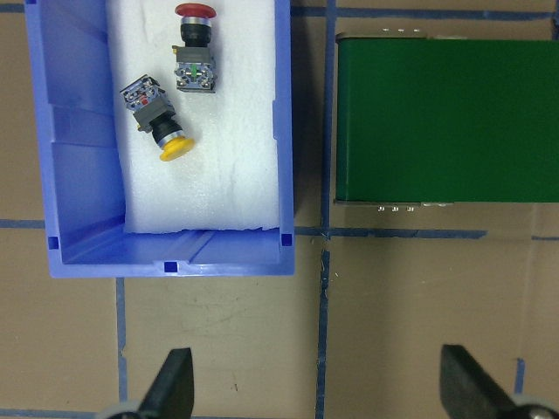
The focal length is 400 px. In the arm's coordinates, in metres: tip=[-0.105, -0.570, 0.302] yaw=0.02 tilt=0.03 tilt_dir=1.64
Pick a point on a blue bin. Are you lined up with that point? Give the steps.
Blue bin: pixel (88, 242)
Spot straight below the gripper: (295, 237)
Gap right in the image ≈ -0.192 m
Gap up in the image ≈ 0.015 m
Image right, in the arm's axes = (cos(yaw), sin(yaw)) = (cos(0.02), sin(0.02)) = (1.000, 0.020)
Image up, in the arm's axes = (-sin(yaw), cos(yaw)) = (-0.020, 1.000)
Move = gap right * image right + gap up * image up = -0.192 * (1.000, 0.020) + 0.015 * (-0.020, 1.000) = (-0.192, 0.011) m
Target = tip + move = (-0.105, -0.570) + (-0.192, 0.011) = (-0.297, -0.559) m
Distance to move = sqrt((-0.192)^2 + 0.011^2) = 0.192 m
Lined up (within 0.02 m)? 0.192 >= 0.02, so no
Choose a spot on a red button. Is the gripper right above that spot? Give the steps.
Red button: pixel (206, 13)
Spot straight below the gripper: (295, 237)
Gap right in the image ≈ -0.081 m
Gap up in the image ≈ 0.228 m
Image right, in the arm's axes = (cos(yaw), sin(yaw)) = (cos(0.02), sin(0.02)) = (1.000, 0.020)
Image up, in the arm's axes = (-sin(yaw), cos(yaw)) = (-0.020, 1.000)
Move = gap right * image right + gap up * image up = -0.081 * (1.000, 0.020) + 0.228 * (-0.020, 1.000) = (-0.086, 0.226) m
Target = tip + move = (-0.105, -0.570) + (-0.086, 0.226) = (-0.191, -0.344) m
Distance to move = sqrt((-0.086)^2 + 0.226^2) = 0.242 m
Lined up (within 0.02 m)? 0.242 >= 0.02, so no
